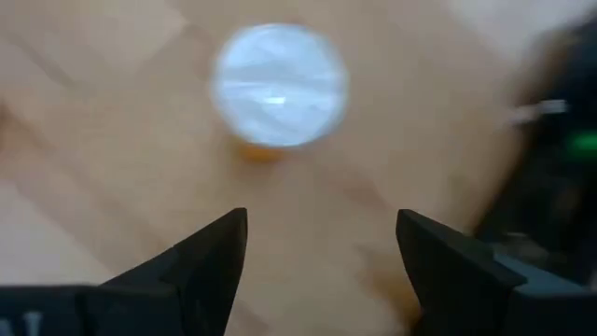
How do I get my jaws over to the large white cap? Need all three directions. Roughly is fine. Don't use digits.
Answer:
Sixteen millimetres to the left / forty-eight millimetres up / eleven millimetres forward
